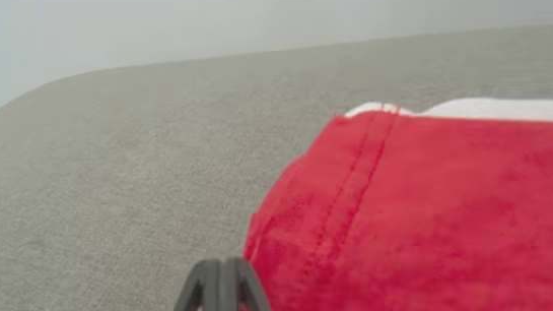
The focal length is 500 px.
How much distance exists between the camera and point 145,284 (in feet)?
0.676

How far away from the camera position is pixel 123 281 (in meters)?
0.213

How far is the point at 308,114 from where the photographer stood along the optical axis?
289mm

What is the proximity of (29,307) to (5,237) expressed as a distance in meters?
0.074

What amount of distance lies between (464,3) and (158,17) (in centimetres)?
36.2

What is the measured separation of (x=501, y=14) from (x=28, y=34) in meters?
0.669

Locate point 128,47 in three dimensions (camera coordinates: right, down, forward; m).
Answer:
(-0.206, -0.149, 0.704)

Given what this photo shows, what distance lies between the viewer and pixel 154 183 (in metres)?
0.274

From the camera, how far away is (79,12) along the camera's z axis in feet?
2.328

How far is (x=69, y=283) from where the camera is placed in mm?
221

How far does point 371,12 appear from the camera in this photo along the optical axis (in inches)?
20.94

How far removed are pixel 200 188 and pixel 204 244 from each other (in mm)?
46

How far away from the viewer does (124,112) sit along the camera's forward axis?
37.6cm

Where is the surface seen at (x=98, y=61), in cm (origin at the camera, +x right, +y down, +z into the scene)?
(-26.3, -13.8, 74.3)

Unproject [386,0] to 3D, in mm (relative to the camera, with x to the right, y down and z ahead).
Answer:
(105, -149, 519)

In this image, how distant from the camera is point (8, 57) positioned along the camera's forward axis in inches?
33.21
